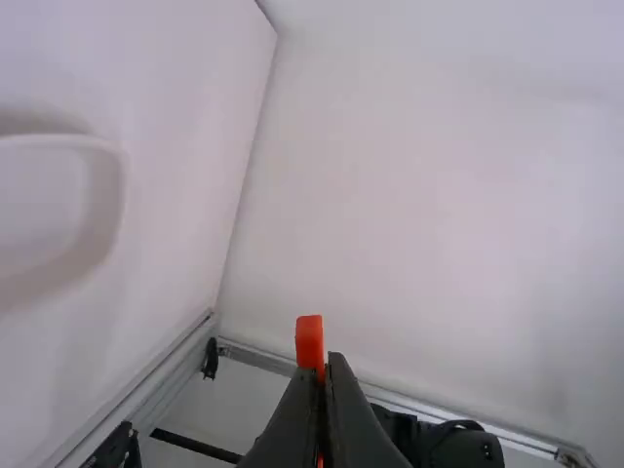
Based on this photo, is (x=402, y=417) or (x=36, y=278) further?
(x=36, y=278)

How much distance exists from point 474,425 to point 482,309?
27.34 inches

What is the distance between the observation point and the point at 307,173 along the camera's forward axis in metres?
0.921

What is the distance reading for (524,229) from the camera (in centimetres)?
88.6

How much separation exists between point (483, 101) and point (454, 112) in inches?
2.54

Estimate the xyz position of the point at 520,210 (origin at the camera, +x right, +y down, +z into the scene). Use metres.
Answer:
(0.464, -0.064, 0.880)

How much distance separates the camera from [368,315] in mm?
966

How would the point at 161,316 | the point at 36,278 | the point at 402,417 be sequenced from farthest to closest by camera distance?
the point at 161,316 > the point at 36,278 > the point at 402,417

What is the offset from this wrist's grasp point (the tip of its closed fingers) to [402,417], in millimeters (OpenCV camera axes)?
(67, 114, 216)

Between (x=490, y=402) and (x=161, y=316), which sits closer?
(x=161, y=316)

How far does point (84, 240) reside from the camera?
38.9 centimetres

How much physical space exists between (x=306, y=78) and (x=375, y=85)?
0.161 meters

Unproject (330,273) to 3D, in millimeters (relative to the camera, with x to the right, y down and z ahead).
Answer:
(24, 90, 957)

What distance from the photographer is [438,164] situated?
0.882 metres

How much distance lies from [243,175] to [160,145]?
416 millimetres

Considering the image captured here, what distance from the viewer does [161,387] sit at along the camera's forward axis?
680 millimetres

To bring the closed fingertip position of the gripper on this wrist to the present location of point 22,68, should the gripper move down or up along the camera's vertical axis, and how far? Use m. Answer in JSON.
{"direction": "up", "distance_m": 0.163}

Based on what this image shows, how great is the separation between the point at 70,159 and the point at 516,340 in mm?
979

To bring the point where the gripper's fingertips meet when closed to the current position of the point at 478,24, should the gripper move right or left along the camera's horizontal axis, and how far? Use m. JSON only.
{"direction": "right", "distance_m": 0.263}

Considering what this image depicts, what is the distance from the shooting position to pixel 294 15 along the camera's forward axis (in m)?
0.735

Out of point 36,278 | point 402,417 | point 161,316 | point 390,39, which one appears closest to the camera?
point 402,417

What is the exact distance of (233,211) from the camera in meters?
0.923

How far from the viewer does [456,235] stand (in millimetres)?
906

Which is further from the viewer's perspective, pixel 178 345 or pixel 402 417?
pixel 178 345

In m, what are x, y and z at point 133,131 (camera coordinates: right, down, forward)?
(-0.219, -0.124, 0.441)

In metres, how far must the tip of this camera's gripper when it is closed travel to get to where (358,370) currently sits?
0.958

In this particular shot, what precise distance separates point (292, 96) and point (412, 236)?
438 mm
